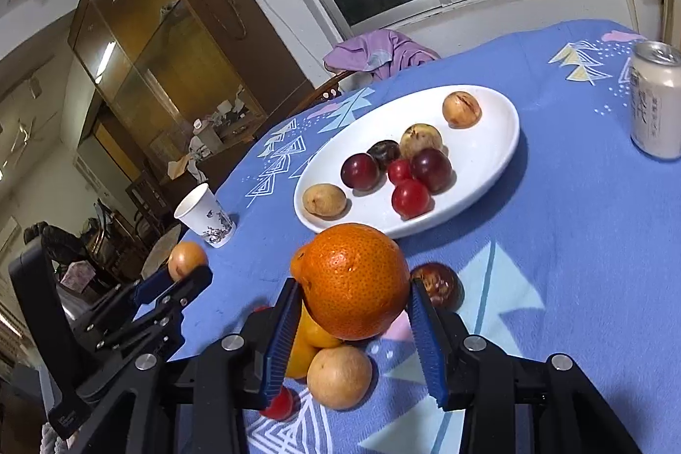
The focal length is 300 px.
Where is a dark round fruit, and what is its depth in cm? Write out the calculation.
Location: (431, 166)
Edges: (416, 153), (448, 184)
Span in pixels = √((448 - 416)² + (184 - 153)²) = 45 px
Actual span ≈ 3.9 cm
Distance from the camera = focal length × actual span / span in pixels = 300 × 3.9 / 45 = 26.0 cm
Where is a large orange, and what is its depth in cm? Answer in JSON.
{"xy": [352, 270], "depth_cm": 10.5}
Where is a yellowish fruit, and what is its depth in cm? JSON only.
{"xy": [341, 372], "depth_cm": 16.7}
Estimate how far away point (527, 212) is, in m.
0.213
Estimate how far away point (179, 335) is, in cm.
15.3
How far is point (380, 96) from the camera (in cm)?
51.4
